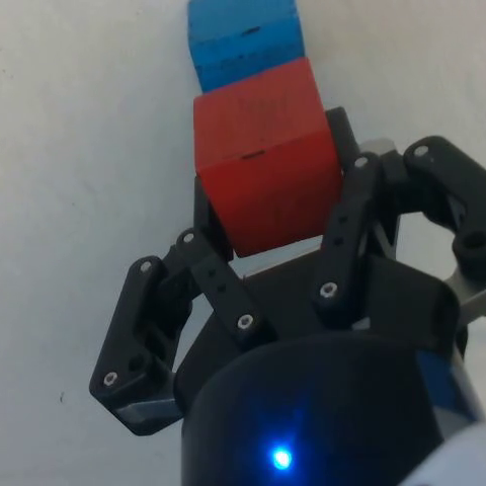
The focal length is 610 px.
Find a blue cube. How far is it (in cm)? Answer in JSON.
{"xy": [241, 42], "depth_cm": 27.2}
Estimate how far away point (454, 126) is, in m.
0.36
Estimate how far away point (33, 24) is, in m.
0.32
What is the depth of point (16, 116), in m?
0.35
